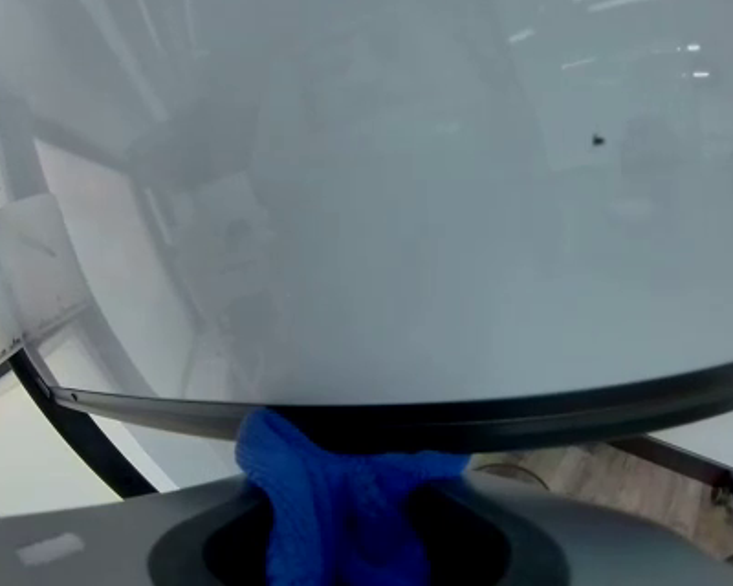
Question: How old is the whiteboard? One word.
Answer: Unknown

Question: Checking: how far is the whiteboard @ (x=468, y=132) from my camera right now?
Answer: 2.5 in

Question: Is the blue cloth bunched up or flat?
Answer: Bunched up

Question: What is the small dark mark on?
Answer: The whiteboard

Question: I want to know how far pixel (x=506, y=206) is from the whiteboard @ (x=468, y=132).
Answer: 0.8 in

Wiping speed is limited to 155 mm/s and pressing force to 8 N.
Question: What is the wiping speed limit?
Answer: 155 mm/s

